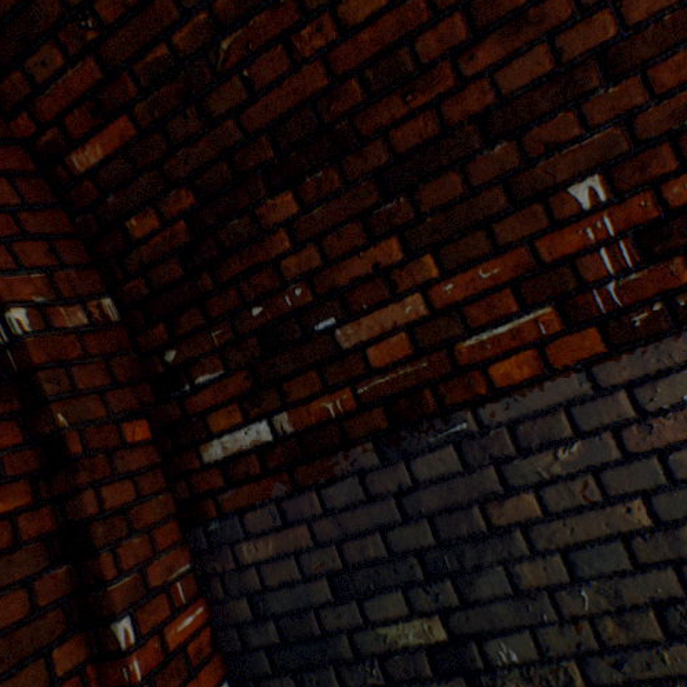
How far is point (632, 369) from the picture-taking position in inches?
47.8

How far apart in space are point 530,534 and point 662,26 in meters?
1.35

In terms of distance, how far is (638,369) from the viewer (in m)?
1.21

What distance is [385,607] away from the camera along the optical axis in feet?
4.46

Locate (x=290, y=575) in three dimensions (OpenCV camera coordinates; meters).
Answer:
(-0.18, 0.79, 1.45)

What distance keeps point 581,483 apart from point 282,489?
896 mm

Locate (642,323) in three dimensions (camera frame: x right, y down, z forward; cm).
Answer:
(77, -5, 121)

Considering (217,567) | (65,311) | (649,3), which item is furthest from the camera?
(217,567)

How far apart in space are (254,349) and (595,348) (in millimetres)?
1015

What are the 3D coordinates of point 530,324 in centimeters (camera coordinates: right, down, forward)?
(52, -5, 128)

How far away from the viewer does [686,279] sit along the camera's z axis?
1189mm

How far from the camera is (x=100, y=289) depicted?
1.57m

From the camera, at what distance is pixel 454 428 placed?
52.3 inches

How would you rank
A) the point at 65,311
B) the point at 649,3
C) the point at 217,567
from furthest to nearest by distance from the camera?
1. the point at 217,567
2. the point at 65,311
3. the point at 649,3

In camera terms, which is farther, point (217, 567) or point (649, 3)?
point (217, 567)

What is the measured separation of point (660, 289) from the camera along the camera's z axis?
120 centimetres

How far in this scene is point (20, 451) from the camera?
1239 mm

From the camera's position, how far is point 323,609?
141 centimetres

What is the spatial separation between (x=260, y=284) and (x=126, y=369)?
58 cm

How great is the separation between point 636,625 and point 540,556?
274 millimetres

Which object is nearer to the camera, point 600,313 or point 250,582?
point 600,313

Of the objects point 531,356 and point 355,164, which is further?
point 355,164

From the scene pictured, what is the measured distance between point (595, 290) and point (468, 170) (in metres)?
0.48
